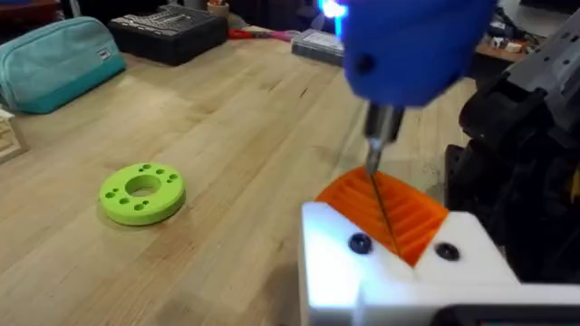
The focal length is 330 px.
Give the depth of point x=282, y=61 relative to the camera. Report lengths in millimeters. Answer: 781 mm
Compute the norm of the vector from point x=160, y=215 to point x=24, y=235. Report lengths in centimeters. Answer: 12.8 cm
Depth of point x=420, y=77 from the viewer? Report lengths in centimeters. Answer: 8.3 cm
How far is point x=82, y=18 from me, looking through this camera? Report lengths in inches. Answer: 22.3 in
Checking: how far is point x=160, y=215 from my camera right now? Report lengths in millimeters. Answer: 353 mm
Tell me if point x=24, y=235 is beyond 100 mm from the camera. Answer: yes
